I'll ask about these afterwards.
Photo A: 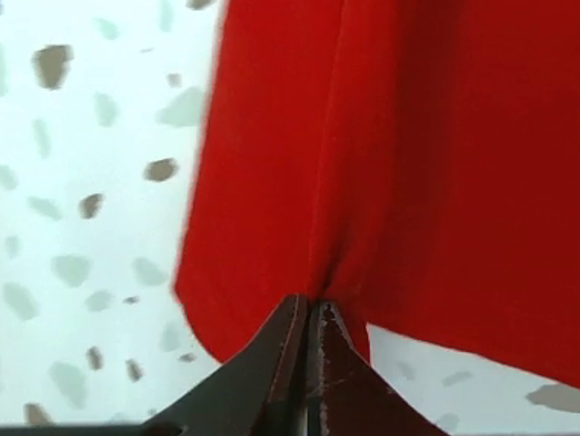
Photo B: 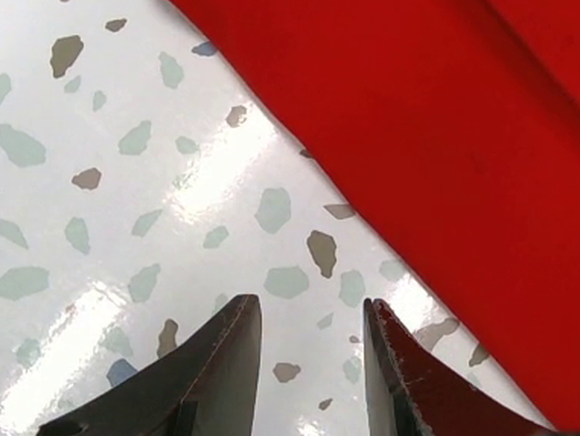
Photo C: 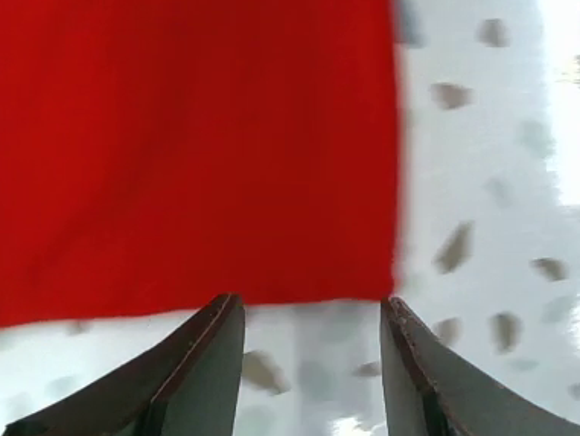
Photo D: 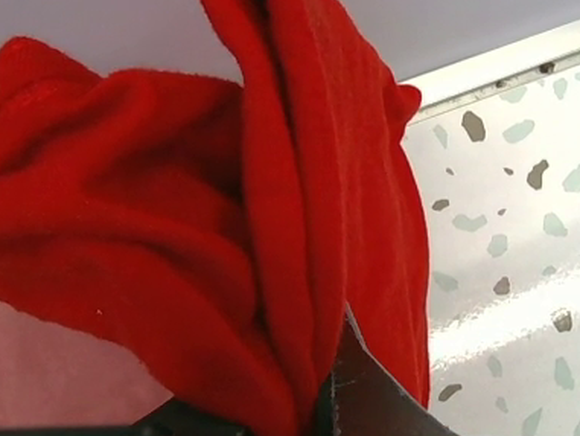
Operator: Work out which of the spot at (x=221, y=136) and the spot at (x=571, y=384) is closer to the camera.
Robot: The spot at (x=221, y=136)
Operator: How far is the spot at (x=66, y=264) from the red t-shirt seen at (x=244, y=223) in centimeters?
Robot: 2.4 cm
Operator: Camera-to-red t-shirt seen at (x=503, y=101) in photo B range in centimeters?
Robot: 26.7 cm
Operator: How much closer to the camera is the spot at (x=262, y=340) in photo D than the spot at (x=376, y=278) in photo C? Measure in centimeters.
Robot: 11.1 cm
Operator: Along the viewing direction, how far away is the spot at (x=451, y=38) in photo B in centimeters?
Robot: 26.7 cm
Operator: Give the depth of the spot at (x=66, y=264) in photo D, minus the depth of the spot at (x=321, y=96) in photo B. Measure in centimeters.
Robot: -17.8 cm
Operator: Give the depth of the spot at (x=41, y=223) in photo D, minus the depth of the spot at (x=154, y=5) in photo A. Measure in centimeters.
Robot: -13.4 cm
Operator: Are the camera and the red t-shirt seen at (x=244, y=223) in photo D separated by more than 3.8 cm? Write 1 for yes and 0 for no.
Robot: 1
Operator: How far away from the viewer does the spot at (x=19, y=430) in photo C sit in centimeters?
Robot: 7.4 cm
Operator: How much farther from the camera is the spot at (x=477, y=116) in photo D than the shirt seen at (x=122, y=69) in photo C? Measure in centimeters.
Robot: 14.1 cm
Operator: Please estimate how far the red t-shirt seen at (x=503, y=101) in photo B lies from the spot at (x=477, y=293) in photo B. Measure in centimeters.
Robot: 8.9 cm
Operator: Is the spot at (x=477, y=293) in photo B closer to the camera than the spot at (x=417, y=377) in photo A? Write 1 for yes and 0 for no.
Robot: 0
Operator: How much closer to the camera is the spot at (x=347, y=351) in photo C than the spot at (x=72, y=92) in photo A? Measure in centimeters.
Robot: 3.4 cm
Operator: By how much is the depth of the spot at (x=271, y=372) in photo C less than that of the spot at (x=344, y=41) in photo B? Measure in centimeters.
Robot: 5.5 cm
